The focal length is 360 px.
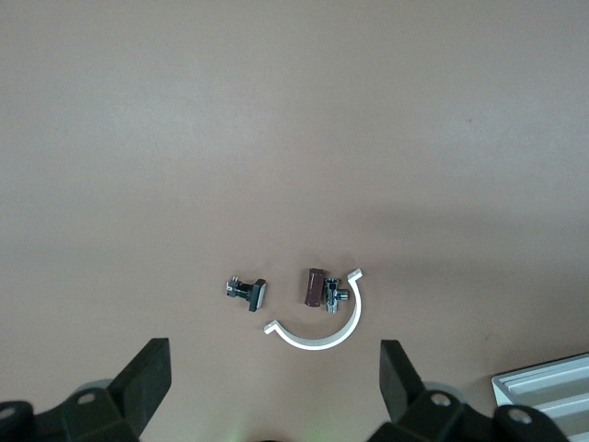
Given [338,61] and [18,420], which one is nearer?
[18,420]

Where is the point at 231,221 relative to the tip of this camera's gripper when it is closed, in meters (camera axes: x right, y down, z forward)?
(-0.103, -0.068, 0.448)

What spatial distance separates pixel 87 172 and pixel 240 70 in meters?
0.310

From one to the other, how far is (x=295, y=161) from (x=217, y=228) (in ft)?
0.578

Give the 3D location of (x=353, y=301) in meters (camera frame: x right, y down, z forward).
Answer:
(0.100, 0.136, 0.634)

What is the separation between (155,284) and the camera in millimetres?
633

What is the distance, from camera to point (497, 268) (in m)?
0.621

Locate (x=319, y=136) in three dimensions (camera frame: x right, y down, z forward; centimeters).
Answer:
(3.7, -14.5, 58.7)

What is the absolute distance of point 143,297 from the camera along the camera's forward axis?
63.7 cm

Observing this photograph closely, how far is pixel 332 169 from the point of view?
23.44 inches

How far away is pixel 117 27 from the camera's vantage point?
56.2 centimetres

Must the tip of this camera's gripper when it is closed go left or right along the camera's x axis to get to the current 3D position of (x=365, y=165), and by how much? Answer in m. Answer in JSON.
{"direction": "right", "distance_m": 0.124}

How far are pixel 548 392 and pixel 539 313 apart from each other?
0.141 meters

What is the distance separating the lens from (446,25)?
55.6cm

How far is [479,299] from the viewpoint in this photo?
632mm

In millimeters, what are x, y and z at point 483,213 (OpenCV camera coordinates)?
(317, -20, 605)

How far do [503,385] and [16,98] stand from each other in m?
0.963

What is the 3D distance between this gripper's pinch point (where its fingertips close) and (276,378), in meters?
0.545

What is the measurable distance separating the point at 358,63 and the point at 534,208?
1.259ft

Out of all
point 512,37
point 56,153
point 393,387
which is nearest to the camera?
point 393,387

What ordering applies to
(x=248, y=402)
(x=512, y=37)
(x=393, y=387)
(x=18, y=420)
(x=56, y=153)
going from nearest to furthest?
(x=18, y=420), (x=393, y=387), (x=512, y=37), (x=56, y=153), (x=248, y=402)

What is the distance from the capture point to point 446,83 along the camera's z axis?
570mm

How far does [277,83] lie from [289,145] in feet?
0.326

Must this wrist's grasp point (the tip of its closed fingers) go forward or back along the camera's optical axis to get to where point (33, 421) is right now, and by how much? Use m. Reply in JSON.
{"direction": "back", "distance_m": 0.064}

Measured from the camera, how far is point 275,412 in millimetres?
673

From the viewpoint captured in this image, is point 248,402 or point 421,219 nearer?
point 421,219

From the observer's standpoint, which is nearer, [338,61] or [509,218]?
[338,61]
